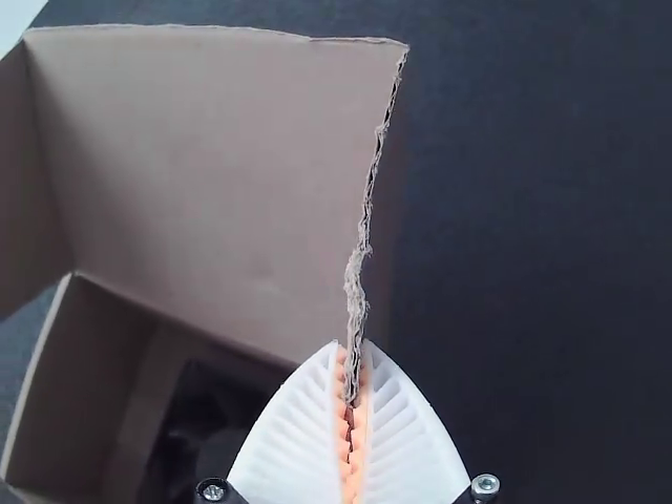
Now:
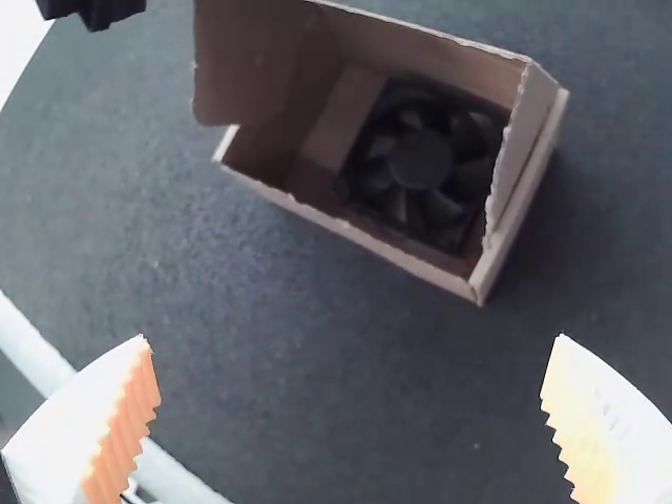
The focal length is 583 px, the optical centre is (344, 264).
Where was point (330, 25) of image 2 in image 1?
[107, 293]
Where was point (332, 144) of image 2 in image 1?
[147, 431]
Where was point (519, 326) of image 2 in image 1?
out of view
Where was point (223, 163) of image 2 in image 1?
[8, 483]
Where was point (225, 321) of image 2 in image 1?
out of view
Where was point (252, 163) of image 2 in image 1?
[49, 472]
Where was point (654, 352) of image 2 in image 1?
out of view
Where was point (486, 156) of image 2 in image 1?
hidden
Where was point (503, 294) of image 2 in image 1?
out of view
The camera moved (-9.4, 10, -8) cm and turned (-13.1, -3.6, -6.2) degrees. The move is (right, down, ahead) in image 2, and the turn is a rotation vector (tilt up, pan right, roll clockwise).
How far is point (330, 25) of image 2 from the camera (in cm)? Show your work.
Same point in image 1: (107, 293)
Lens distortion: too large to triangulate
Depth by eye ~ 36.4 cm
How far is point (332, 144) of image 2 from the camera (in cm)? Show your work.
Same point in image 1: (147, 431)
Lens distortion: too large to triangulate
Depth by eye ~ 41.4 cm
